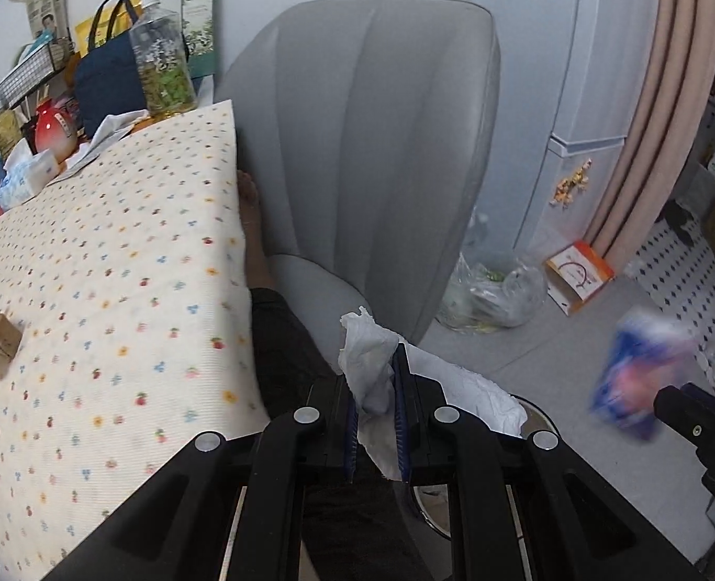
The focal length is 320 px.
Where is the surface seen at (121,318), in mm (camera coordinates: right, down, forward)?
(-156, 21, 170)

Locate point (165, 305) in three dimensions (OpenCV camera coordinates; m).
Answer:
(-0.120, 0.011, 0.176)

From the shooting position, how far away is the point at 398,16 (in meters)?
0.30

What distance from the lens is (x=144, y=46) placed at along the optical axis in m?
0.30

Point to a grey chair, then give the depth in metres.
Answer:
(373, 147), 0.385 metres

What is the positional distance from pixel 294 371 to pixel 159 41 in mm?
520

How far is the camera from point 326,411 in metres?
0.08

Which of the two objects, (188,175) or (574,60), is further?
(574,60)

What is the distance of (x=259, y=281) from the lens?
46.9 centimetres

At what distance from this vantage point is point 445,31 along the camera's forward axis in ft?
0.81

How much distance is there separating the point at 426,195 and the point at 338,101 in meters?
0.22

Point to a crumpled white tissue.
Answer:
[368, 362]

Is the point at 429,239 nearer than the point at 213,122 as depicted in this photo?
Yes

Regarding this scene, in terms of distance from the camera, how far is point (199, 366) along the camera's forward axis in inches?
6.02

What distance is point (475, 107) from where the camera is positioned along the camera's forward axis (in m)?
0.24

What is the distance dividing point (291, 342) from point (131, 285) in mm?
232

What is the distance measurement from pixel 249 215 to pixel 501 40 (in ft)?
2.60

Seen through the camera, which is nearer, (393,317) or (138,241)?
(138,241)

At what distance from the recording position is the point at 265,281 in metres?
0.47
